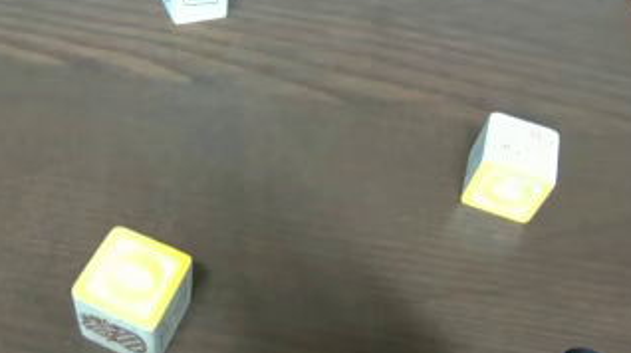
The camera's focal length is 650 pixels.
For a two-finger grasp, how wide is the yellow block at (131, 278)? [m] Return JSON.
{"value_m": 0.029}

